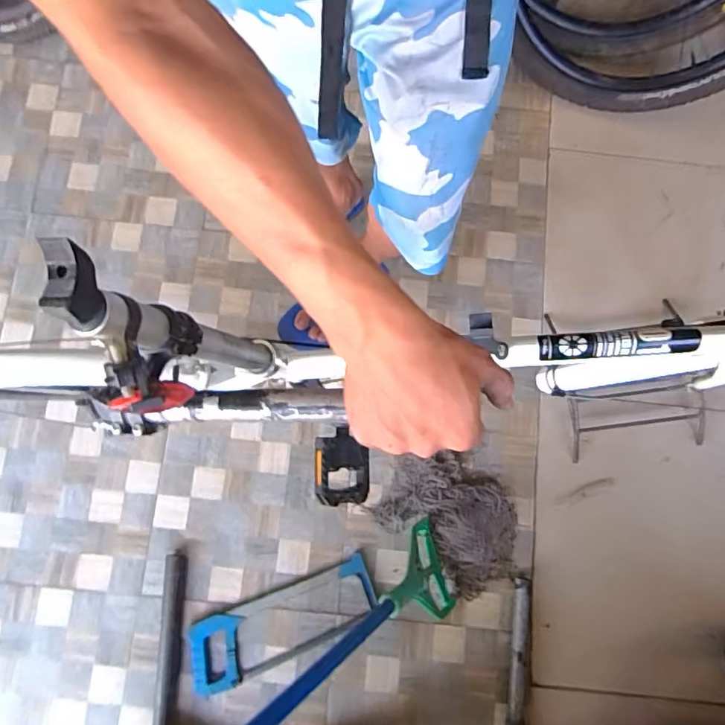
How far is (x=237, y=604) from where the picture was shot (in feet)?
3.40

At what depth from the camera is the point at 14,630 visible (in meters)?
1.02

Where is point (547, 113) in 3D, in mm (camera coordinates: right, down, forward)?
(453, -610, 1270)

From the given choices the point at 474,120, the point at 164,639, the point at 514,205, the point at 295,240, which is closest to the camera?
the point at 295,240

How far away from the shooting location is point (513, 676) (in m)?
1.01

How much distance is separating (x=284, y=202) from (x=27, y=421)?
104.7cm

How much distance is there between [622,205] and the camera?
4.076ft

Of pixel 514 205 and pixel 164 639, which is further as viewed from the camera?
pixel 514 205

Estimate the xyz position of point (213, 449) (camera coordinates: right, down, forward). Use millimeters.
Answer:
(-317, 184, 1102)

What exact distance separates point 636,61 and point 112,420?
134.1 cm

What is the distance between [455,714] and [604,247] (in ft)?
3.46

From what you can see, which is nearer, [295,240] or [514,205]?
[295,240]

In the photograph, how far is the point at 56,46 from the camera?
124.5cm

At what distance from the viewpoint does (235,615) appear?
40.70 inches

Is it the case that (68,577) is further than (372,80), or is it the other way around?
(68,577)

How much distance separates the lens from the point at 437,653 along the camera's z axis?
3.376 ft

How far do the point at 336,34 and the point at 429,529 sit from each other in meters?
0.87

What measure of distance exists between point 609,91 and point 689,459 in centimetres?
85.8

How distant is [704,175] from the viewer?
48.59 inches

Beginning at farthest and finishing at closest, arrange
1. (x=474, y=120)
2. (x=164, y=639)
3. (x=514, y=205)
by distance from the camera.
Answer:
1. (x=514, y=205)
2. (x=164, y=639)
3. (x=474, y=120)

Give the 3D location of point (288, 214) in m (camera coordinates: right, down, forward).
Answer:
(-0.044, -0.087, 0.304)

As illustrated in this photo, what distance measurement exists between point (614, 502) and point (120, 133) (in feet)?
4.55

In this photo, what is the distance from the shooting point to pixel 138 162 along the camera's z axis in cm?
120.9
